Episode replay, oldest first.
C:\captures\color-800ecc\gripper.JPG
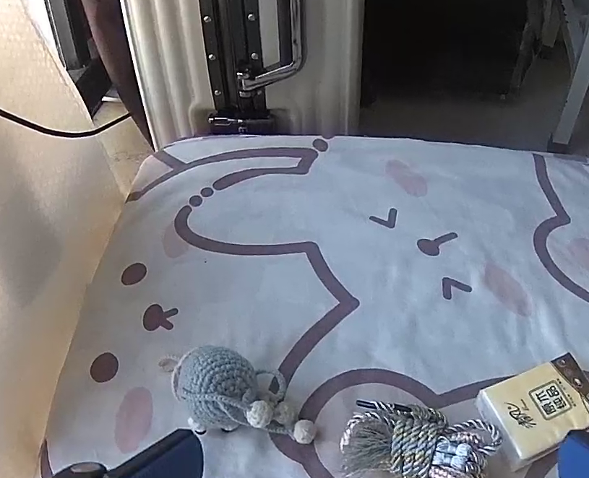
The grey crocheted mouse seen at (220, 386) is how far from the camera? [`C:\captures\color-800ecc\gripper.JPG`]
30.3 cm.
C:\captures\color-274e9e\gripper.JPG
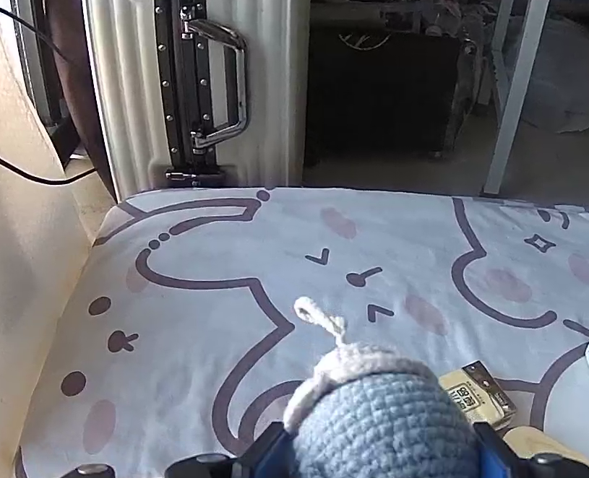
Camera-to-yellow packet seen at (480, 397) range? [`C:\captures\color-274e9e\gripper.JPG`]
35.7 cm.
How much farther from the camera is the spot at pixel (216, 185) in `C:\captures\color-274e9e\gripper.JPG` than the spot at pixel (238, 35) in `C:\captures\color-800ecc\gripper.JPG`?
14.1 cm.
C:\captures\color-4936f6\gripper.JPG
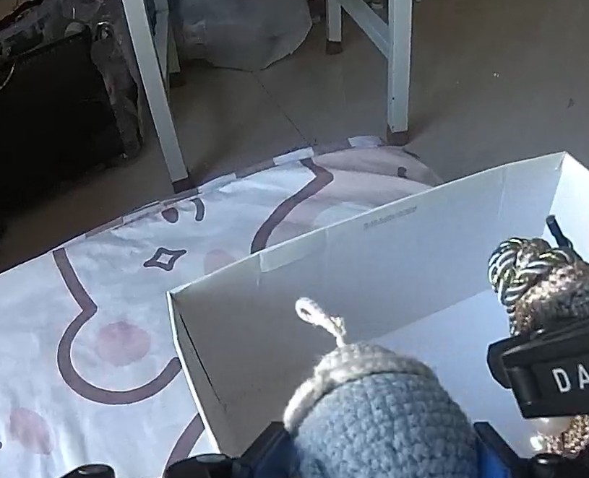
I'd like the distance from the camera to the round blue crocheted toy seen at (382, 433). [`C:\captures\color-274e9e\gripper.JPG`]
11.3 cm.
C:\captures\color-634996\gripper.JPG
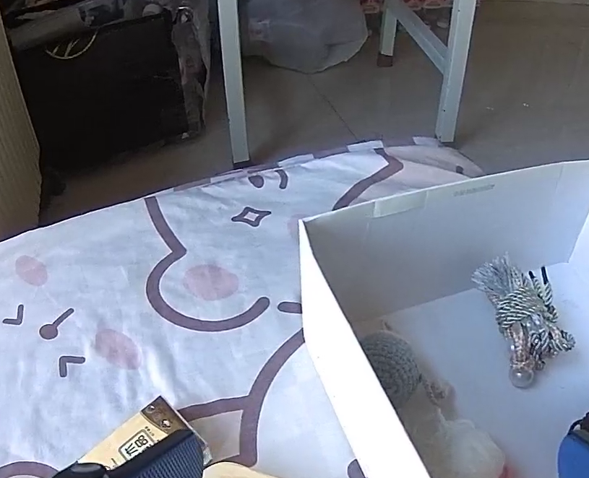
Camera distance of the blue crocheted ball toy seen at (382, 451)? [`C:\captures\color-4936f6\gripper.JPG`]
11.1 cm.
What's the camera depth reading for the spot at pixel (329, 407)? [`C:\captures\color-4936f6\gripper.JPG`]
12.4 cm.
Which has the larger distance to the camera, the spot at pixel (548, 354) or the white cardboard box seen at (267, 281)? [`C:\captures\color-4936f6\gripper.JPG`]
The white cardboard box seen at (267, 281).
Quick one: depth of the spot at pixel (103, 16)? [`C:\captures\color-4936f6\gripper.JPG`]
76.8 cm.
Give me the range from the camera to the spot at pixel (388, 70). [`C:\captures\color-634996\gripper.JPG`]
110.9 cm.
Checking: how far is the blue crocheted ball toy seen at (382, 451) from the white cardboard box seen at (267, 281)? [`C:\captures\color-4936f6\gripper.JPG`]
17.7 cm.
